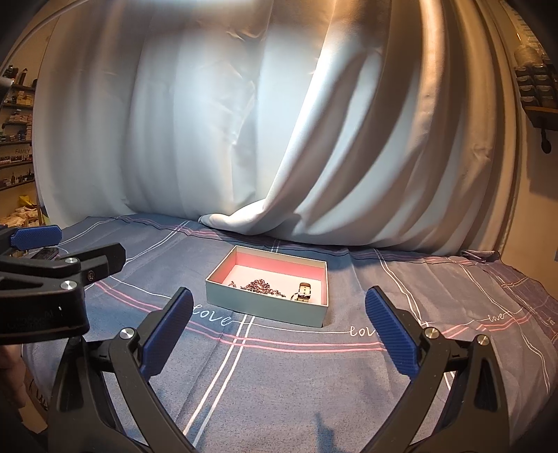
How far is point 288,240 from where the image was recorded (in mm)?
609

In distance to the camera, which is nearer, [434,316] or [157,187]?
[434,316]

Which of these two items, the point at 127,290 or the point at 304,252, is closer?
the point at 127,290

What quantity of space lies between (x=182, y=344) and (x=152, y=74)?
627mm

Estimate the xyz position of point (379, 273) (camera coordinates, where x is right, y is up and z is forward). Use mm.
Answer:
(254, -120, 489)

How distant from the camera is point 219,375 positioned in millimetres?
205

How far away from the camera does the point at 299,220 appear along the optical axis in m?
0.533

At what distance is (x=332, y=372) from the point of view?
0.224 m

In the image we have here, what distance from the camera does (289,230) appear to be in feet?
1.891

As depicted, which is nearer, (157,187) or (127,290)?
(127,290)

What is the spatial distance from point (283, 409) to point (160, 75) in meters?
0.717

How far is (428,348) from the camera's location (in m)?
0.058

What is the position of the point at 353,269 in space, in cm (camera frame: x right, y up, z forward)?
(17.9, -10.3, 48.2)

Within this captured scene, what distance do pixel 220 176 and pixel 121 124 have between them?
0.396 m

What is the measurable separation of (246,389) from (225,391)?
24mm

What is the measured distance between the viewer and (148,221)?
65.0 centimetres

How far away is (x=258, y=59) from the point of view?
428 millimetres
